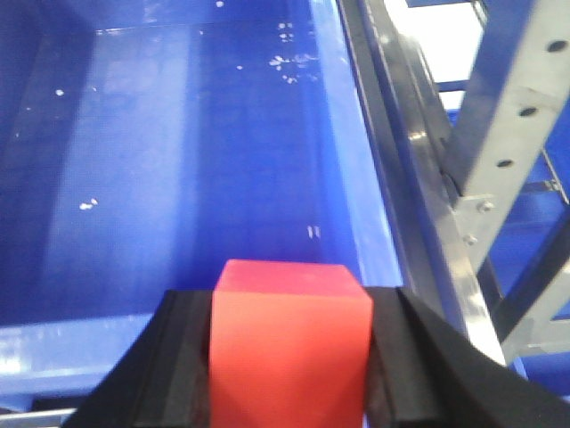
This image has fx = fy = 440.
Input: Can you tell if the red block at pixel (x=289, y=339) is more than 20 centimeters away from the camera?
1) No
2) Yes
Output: 1)
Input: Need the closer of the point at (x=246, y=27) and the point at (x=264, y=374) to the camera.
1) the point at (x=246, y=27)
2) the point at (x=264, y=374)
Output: 2)
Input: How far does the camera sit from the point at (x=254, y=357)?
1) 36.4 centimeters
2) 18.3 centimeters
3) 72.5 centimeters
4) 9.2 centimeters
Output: 4)
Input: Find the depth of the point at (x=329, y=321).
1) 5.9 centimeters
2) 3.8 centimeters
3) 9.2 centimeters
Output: 3)
